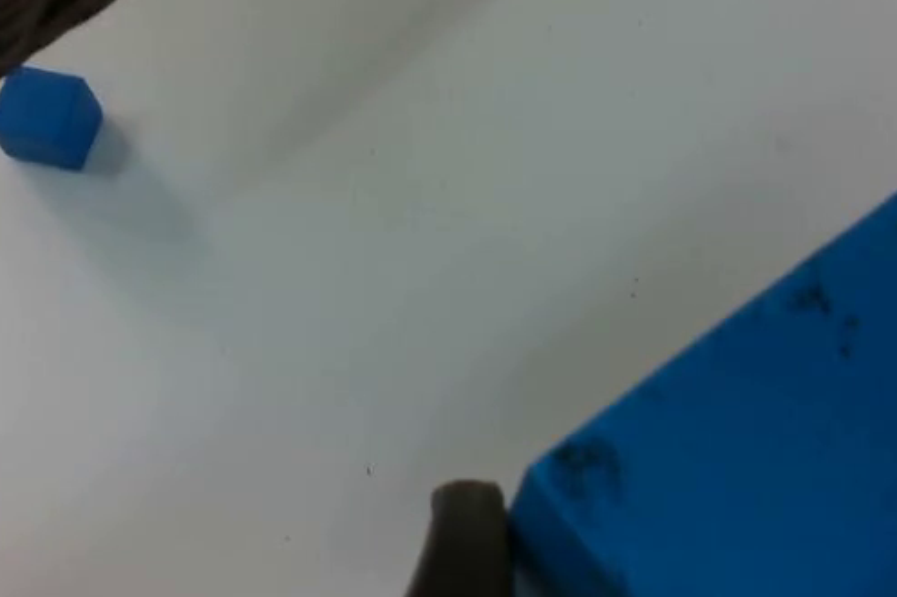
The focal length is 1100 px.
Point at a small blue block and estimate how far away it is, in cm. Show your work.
Pixel: (42, 122)
Endpoints: (36, 161), (53, 73)
Size in pixels = √((53 - 36)² + (161 - 73)²) = 90 px
True size ≈ 3.5 cm
Distance = focal length × true size / size in pixels = 1100 × 3.5 / 90 = 42.8 cm
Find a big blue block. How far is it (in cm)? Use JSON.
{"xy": [774, 507], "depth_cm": 9.5}
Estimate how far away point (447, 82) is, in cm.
45.5
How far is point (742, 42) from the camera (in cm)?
46.0
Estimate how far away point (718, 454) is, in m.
0.098
